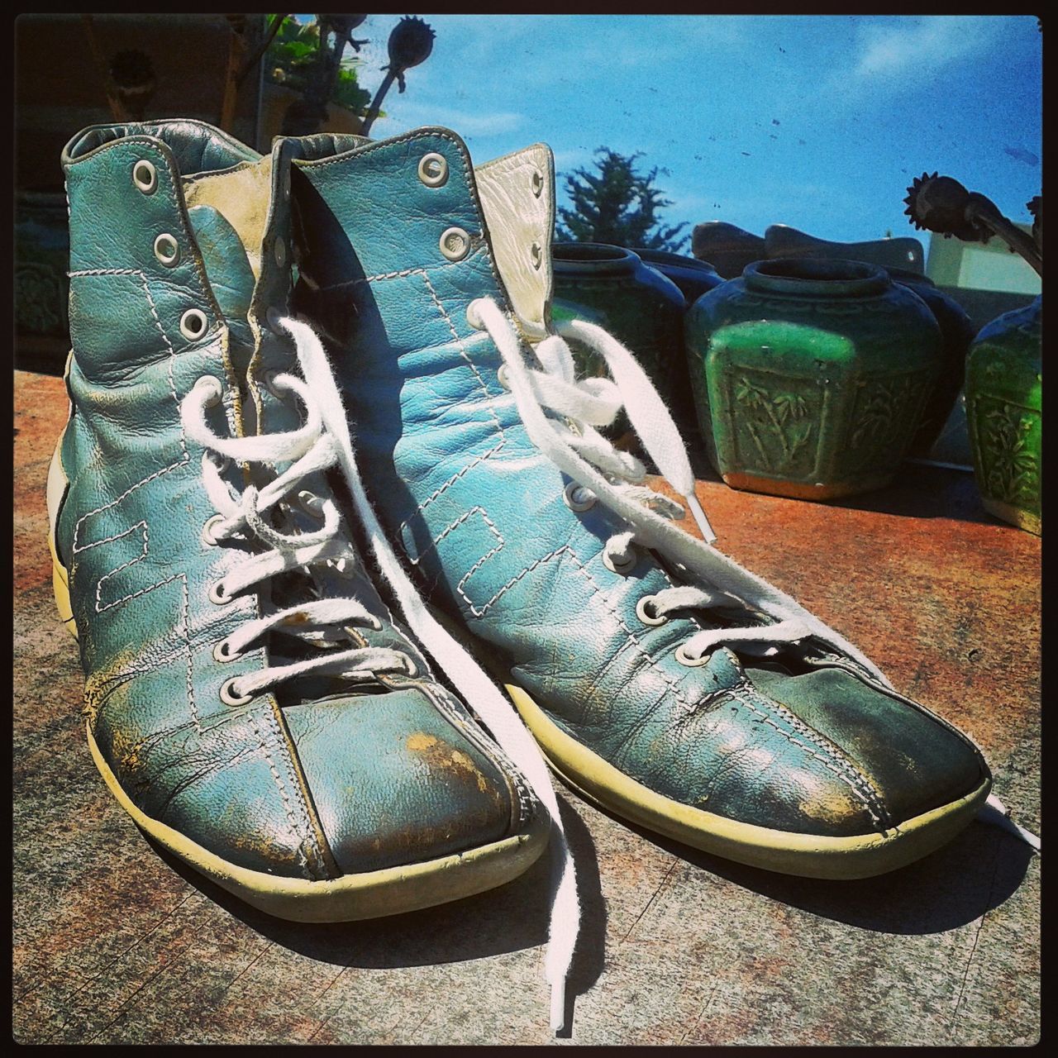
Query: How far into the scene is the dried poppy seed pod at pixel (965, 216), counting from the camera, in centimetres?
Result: Approx. 78.4 centimeters
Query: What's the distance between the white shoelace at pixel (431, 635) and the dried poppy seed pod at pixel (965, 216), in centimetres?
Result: Approx. 39.6 centimeters
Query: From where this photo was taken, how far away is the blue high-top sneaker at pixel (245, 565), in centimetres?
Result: Approx. 47.2 centimeters
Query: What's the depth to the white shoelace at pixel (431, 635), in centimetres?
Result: Approx. 48.9 centimeters
